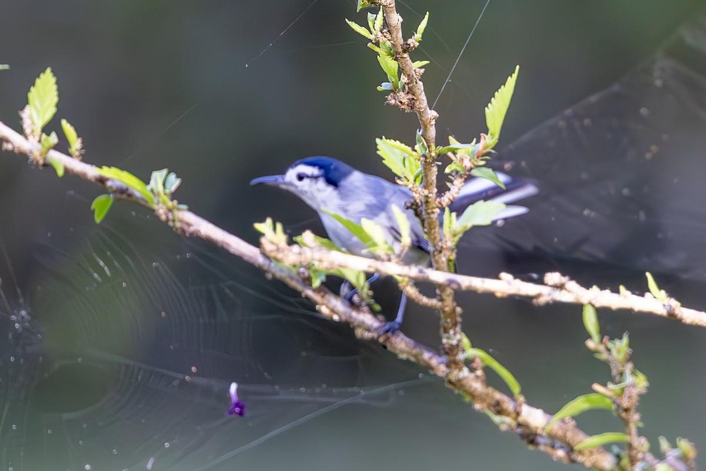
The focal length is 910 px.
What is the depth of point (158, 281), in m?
0.415
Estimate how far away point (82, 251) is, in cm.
40.5
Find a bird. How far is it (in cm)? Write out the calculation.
Position in the image: (379, 202)
Edges: (250, 183), (523, 213)
Size in the image = sqrt((523 - 250)^2 + (213 - 183)^2) = 275 px
True size: about 10.0 cm
Distance = focal length * true size / size in the image = 910 * 10.0 / 275 = 33.1 cm
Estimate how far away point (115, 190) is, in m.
0.216
